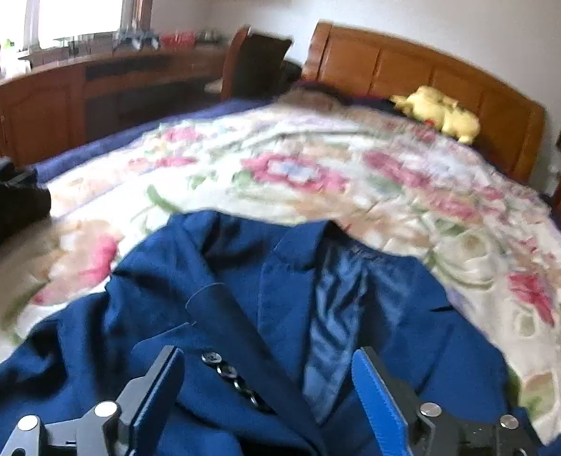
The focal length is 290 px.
**Relative to the camera, is the surface at (335, 402) nearer than the surface at (502, 208)? Answer yes or no.**
yes

**Along the viewing direction, how far away is the blue jacket at (222, 330) in inches?**
7.0

**the depth at the surface at (272, 380) in inches?**
6.1

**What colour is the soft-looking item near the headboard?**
It is yellow.

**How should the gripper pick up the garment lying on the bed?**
Pinch a raised fold and lift gently.

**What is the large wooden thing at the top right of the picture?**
A bed's headboard.

